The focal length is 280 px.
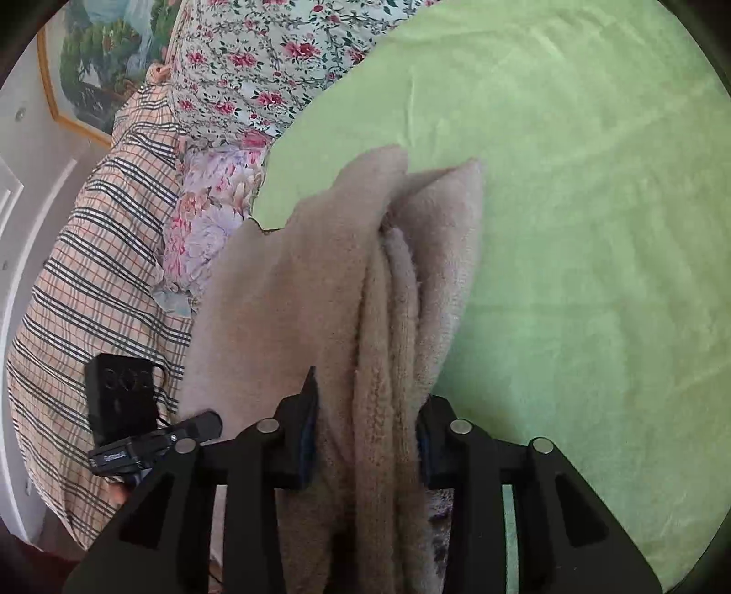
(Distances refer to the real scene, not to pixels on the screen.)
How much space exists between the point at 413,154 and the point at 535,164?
10.0cm

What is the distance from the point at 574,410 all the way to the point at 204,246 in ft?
2.018

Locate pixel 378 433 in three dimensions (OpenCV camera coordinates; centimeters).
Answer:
(0.4, 3.5, 6.9)

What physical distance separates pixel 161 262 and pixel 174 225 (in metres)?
0.097

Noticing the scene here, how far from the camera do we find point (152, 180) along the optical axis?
19.47 inches

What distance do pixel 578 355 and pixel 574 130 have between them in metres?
0.124

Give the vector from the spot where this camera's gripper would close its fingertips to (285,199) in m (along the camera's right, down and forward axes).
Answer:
(-0.113, -0.186, 0.249)

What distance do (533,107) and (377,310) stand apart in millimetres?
167

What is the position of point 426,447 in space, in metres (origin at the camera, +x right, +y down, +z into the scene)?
(0.017, 0.038, 0.066)

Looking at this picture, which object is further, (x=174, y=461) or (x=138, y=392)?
(x=138, y=392)

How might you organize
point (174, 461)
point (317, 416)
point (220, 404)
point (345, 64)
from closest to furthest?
point (174, 461) < point (317, 416) < point (220, 404) < point (345, 64)

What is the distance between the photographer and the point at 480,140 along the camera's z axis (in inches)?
5.82

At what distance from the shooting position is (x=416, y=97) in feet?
0.654

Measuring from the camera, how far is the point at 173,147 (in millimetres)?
499

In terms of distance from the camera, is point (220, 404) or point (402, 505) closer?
point (402, 505)

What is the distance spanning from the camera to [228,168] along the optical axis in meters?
0.512

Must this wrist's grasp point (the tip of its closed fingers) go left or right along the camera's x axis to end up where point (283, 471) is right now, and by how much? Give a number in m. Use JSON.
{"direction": "left", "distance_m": 0.020}

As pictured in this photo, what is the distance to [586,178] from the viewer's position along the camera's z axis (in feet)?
0.308

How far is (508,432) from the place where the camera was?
0.087m

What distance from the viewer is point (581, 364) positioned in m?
0.076

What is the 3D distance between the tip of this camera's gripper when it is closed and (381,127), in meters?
0.228

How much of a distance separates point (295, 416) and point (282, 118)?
54.8 cm

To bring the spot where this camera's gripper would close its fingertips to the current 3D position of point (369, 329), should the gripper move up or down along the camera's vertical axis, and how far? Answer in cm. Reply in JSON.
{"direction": "up", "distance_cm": 2.9}

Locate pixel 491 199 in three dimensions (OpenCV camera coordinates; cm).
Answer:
(7.0, -5.6, 13.4)

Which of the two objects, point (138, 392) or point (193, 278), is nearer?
point (138, 392)

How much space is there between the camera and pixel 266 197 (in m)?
0.454

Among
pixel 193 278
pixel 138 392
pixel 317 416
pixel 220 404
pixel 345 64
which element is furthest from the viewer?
pixel 193 278
